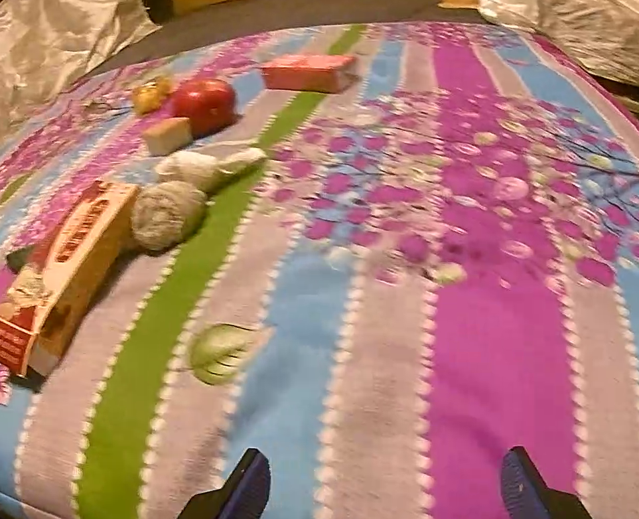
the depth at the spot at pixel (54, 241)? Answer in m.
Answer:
The distance between the lens and the spot at pixel (54, 241) is 0.276 meters.
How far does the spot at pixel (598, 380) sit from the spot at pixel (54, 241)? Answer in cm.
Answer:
The 3D distance between the spot at pixel (54, 241) and the spot at pixel (598, 380) comes to 37.7 centimeters.
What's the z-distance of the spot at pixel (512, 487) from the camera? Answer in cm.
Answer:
In this image, the depth of the spot at pixel (512, 487) is roughly 8.6 centimeters.
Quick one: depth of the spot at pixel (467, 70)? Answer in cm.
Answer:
Seen from the camera, the spot at pixel (467, 70) lies at a depth of 52.7 centimeters.
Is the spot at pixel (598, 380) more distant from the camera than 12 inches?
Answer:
Nope
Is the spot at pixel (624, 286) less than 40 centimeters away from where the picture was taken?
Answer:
Yep
